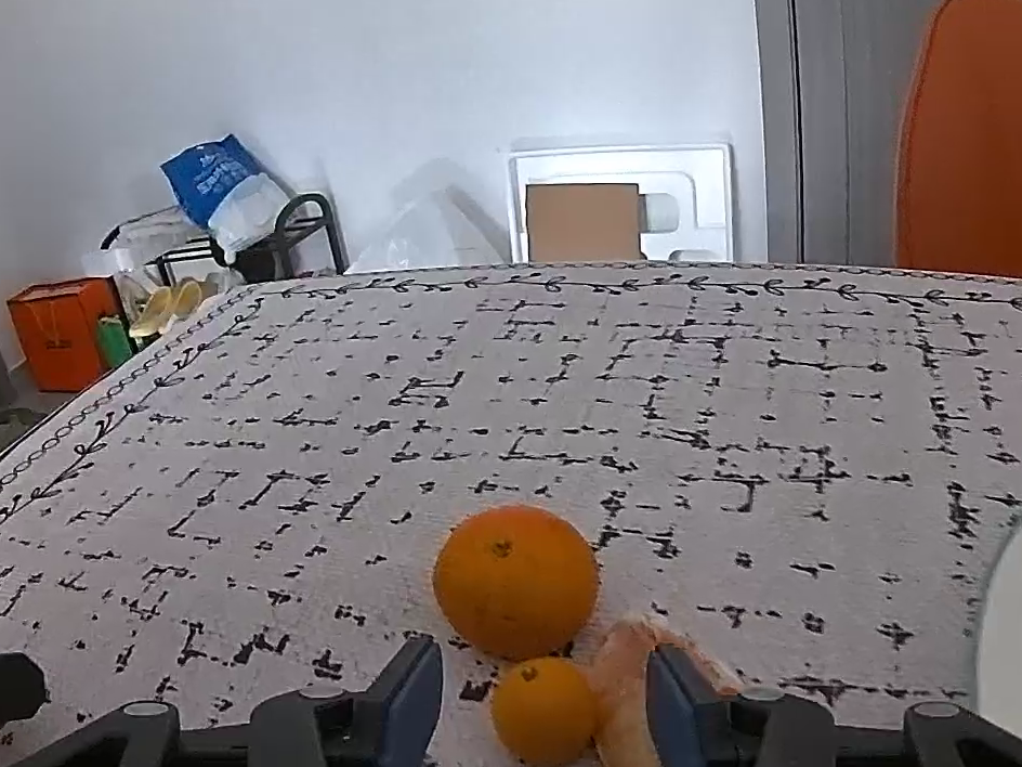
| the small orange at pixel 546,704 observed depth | 7.0in |
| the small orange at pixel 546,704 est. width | 1.0in |
